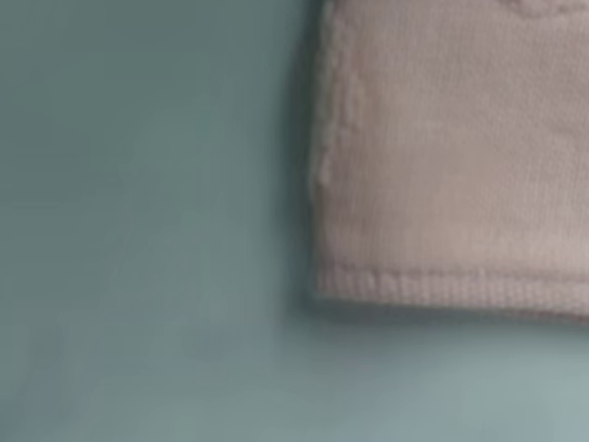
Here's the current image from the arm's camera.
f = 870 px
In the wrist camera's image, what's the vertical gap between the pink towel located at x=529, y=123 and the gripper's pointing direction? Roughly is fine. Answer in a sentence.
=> The gripper's vertical error to the pink towel, expressed in its own frame, is 12 mm up.
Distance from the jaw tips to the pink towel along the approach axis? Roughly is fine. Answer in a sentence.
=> The fingertips would draw even with the pink towel after a forward move of 47 mm.
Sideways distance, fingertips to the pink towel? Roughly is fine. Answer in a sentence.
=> The side offset from the fingertips to the pink towel works out to 43 mm right.
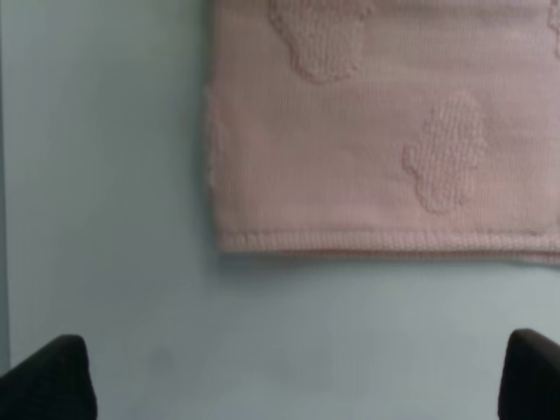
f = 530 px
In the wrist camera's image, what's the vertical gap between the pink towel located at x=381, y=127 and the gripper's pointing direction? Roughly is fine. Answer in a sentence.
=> The gripper's vertical error to the pink towel, expressed in its own frame, is 32 mm up.
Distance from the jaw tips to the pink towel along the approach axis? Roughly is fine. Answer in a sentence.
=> The fingertips would draw even with the pink towel after a forward move of 71 mm.
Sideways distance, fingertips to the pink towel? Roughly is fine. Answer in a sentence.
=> The side offset from the fingertips to the pink towel works out to 32 mm right.
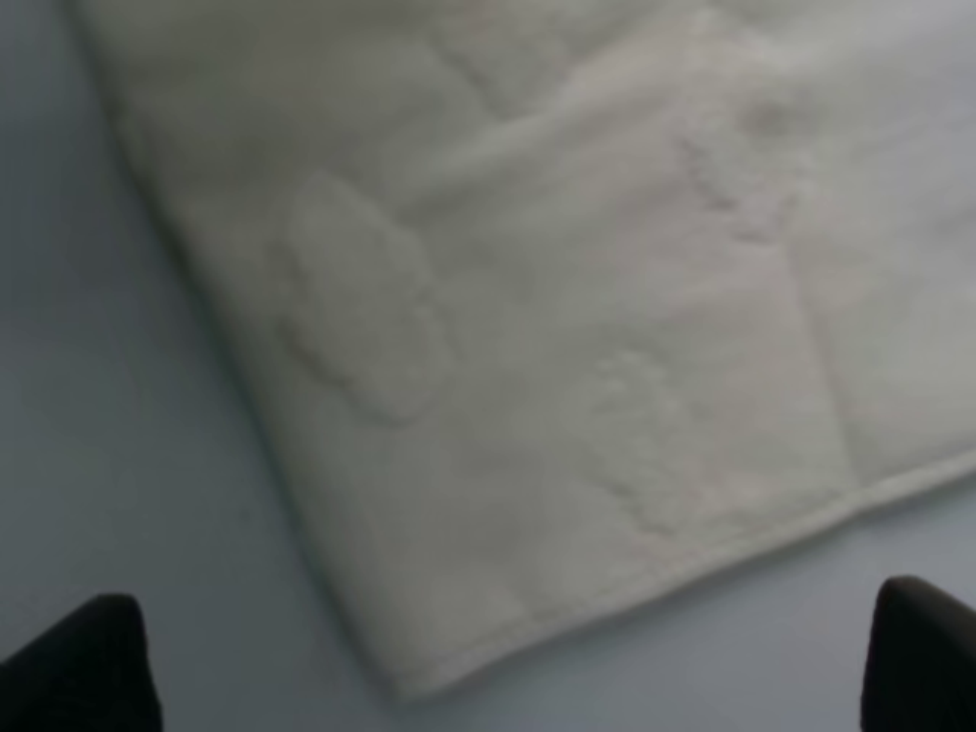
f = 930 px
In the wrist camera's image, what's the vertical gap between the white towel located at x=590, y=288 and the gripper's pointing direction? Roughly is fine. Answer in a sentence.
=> The gripper's vertical error to the white towel, expressed in its own frame, is 14 mm up.
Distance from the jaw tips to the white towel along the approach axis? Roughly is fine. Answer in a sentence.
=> The fingertips would draw even with the white towel after a forward move of 88 mm.
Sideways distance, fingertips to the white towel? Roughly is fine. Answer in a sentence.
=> The side offset from the fingertips to the white towel works out to 21 mm right.
